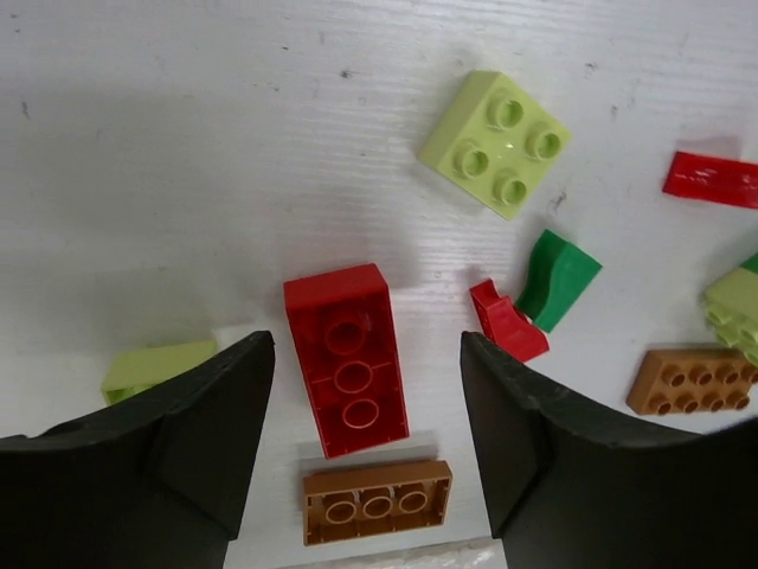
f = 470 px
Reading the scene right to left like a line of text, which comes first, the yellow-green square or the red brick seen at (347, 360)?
the yellow-green square
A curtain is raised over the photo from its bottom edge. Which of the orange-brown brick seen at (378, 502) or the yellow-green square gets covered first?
the orange-brown brick
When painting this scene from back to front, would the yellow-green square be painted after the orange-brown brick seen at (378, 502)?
yes
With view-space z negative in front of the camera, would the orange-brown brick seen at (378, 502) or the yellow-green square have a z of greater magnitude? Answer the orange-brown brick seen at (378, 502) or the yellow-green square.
the orange-brown brick
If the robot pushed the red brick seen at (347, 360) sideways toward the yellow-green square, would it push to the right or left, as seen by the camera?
right
